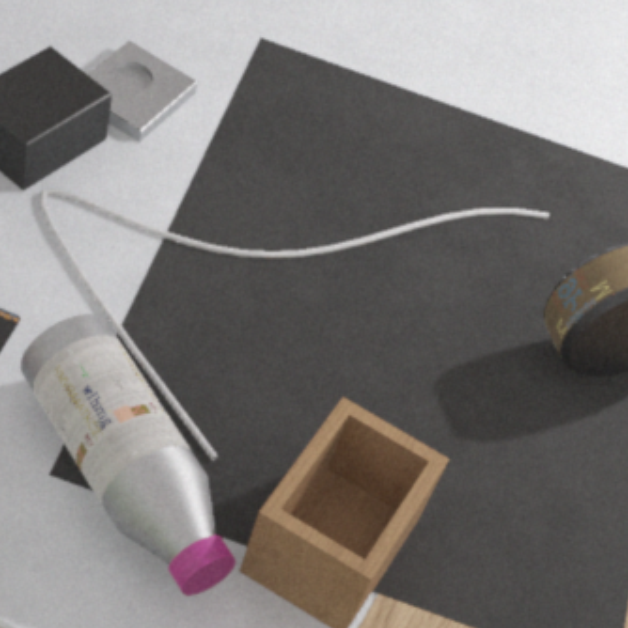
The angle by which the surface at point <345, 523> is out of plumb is 90 deg.
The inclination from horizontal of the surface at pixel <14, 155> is 90 deg.
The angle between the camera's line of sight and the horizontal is 49 deg.
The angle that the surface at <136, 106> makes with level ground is 0 deg.
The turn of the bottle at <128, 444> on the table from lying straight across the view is 57 deg.
